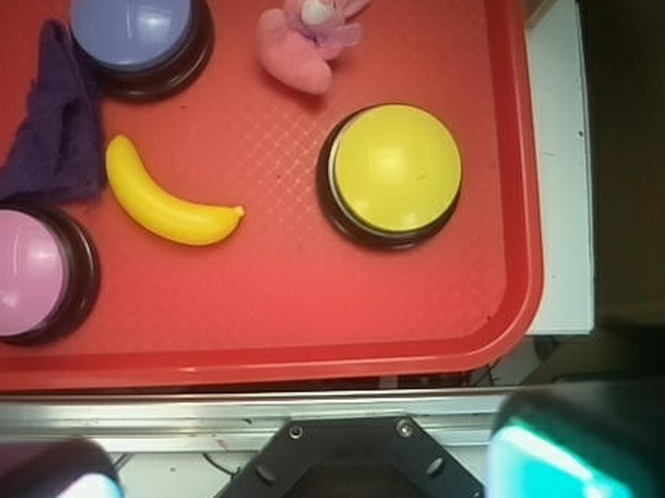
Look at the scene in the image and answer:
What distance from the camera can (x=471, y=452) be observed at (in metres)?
0.275

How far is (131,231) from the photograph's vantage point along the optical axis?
29.0 centimetres

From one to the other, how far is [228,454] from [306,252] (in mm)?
126

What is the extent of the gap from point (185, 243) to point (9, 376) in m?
0.128

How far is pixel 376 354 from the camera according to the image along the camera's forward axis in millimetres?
284

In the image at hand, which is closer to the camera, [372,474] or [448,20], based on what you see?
[372,474]

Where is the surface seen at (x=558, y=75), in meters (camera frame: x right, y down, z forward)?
(0.143, -0.111, 0.318)

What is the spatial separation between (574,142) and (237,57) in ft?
0.708

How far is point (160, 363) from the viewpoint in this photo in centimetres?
27.6

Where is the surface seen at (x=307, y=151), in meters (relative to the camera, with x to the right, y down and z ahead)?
(-0.015, -0.059, 0.302)

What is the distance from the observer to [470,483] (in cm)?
25.8

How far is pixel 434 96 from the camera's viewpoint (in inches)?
12.23

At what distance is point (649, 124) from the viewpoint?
1.032 ft

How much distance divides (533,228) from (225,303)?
186 millimetres

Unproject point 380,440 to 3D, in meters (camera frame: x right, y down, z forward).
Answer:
(0.027, 0.104, 0.261)

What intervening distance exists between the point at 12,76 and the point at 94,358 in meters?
0.184

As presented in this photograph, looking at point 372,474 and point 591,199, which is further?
point 591,199

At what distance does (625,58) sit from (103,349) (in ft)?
1.228

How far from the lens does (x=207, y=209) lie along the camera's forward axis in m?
0.277

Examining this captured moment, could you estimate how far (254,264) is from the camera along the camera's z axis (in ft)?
0.959

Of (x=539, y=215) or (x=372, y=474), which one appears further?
(x=539, y=215)
